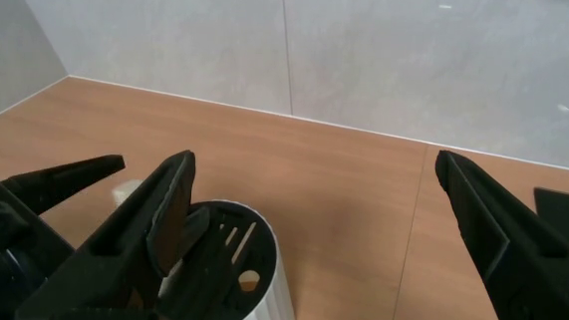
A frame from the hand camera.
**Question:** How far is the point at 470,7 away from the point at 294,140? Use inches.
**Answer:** My estimate is 16.2 in.

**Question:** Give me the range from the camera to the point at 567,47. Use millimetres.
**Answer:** Around 466 mm.

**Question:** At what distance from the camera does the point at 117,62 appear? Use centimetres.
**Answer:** It's about 91.1 cm away.

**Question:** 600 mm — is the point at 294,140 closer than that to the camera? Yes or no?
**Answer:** No.

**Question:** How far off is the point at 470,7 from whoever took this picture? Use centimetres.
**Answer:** Around 48.3 cm.

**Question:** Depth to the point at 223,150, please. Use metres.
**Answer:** Its depth is about 0.751 m.

